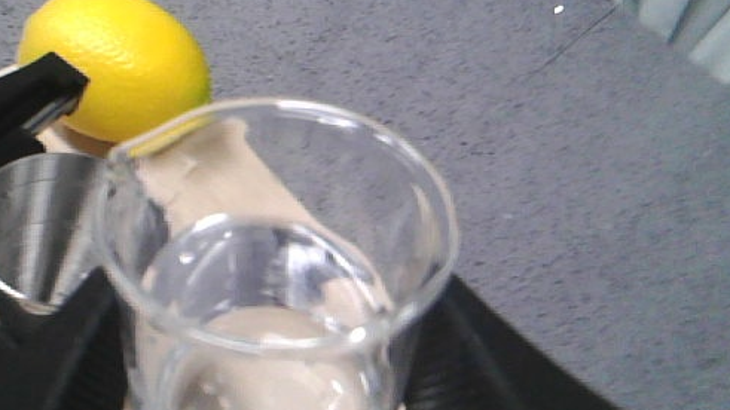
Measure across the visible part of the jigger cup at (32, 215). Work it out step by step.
True span ≈ 3.9 cm
Opposite edges: (28, 315), (35, 156)
Span in the image = √((35 - 28)² + (315 - 156)²) = 159 px
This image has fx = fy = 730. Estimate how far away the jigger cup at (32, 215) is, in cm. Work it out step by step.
Distance = focal length · true span / span in the image = 730 · 3.9 / 159 = 17.9 cm
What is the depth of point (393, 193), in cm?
10.7
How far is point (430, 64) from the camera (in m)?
0.448
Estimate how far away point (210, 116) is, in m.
0.118
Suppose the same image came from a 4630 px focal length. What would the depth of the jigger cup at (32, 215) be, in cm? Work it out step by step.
Distance = focal length · true span / span in the image = 4630 · 3.9 / 159 = 113.6 cm
